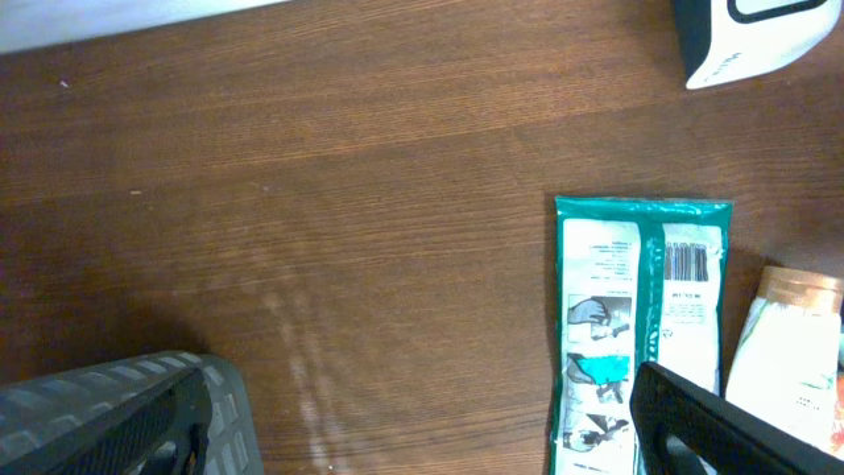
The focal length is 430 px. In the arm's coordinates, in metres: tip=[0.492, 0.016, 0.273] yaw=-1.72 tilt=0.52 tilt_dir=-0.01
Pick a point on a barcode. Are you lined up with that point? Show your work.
Barcode: pixel (683, 255)
Spot straight below the gripper: (446, 297)
Gap right in the image ≈ 0.191 m
Gap up in the image ≈ 0.039 m
Image right, in the arm's axes = (cos(yaw), sin(yaw)) = (cos(-1.72), sin(-1.72)) = (-0.149, -0.989)
Image up, in the arm's axes = (-sin(yaw), cos(yaw)) = (0.989, -0.149)
Move = gap right * image right + gap up * image up = 0.191 * (-0.149, -0.989) + 0.039 * (0.989, -0.149) = (0.010, -0.195) m
New position = tip + move = (0.492, 0.016) + (0.010, -0.195) = (0.502, -0.179) m
Length of the move = sqrt(0.010^2 + (-0.195)^2) = 0.195 m
Lined up (within 0.02 m)? 0.195 >= 0.02, so no
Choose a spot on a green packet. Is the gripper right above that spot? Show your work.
Green packet: pixel (640, 248)
Spot straight below the gripper: (446, 297)
Gap right in the image ≈ 0.156 m
Gap up in the image ≈ 0.044 m
Image right, in the arm's axes = (cos(yaw), sin(yaw)) = (cos(-1.72), sin(-1.72)) = (-0.149, -0.989)
Image up, in the arm's axes = (-sin(yaw), cos(yaw)) = (0.989, -0.149)
Move = gap right * image right + gap up * image up = 0.156 * (-0.149, -0.989) + 0.044 * (0.989, -0.149) = (0.020, -0.161) m
New position = tip + move = (0.492, 0.016) + (0.020, -0.161) = (0.512, -0.145) m
Length of the move = sqrt(0.020^2 + (-0.161)^2) = 0.162 m
Lined up (within 0.02 m)? 0.162 >= 0.02, so no
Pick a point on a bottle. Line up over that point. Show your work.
Bottle: pixel (781, 384)
Spot straight below the gripper: (446, 297)
Gap right in the image ≈ 0.253 m
Gap up in the image ≈ -0.058 m
Image right, in the arm's axes = (cos(yaw), sin(yaw)) = (cos(-1.72), sin(-1.72)) = (-0.149, -0.989)
Image up, in the arm's axes = (-sin(yaw), cos(yaw)) = (0.989, -0.149)
Move = gap right * image right + gap up * image up = 0.253 * (-0.149, -0.989) + (-0.058) * (0.989, -0.149) = (-0.095, -0.242) m
New position = tip + move = (0.492, 0.016) + (-0.095, -0.242) = (0.397, -0.226) m
Length of the move = sqrt((-0.095)^2 + (-0.242)^2) = 0.260 m
Lined up before the move (within 0.02 m)? 0.260 >= 0.02, so no
